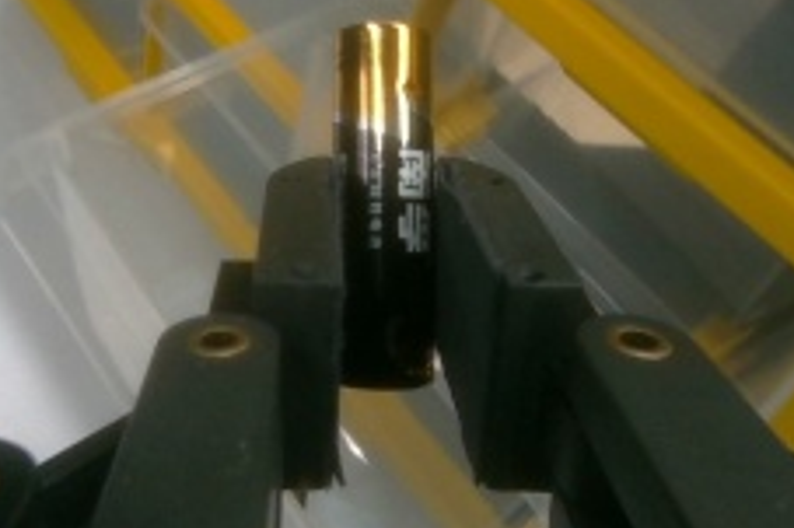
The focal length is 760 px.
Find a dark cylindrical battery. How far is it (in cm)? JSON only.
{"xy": [383, 124], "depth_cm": 9.1}
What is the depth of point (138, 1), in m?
0.31
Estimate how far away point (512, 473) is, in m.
0.08
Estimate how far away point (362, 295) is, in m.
0.09
